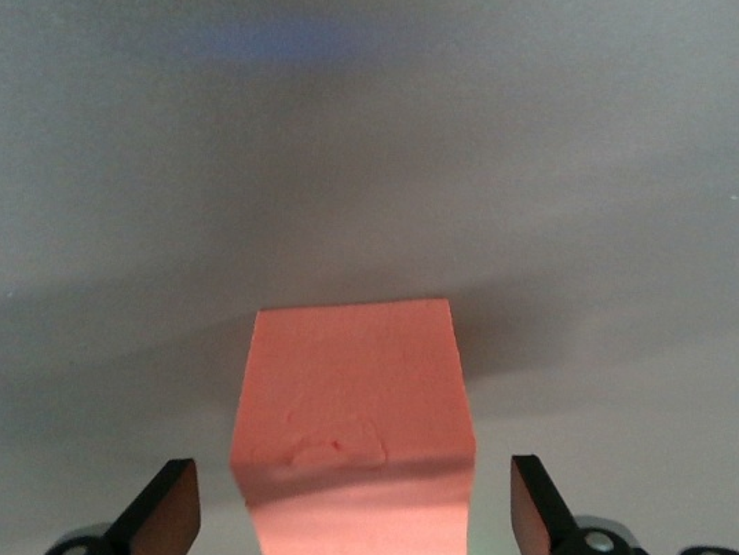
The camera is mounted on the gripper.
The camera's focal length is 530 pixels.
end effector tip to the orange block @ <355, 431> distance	4 centimetres
